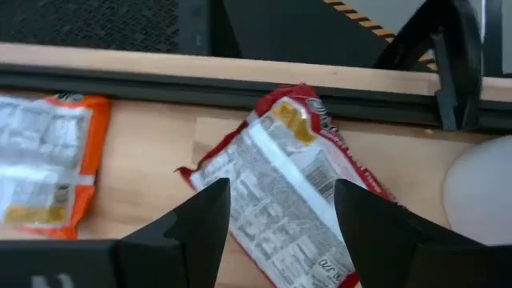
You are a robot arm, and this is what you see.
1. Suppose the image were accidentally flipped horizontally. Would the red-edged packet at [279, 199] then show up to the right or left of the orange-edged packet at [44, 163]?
left
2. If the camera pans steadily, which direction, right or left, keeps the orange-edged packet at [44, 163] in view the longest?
left
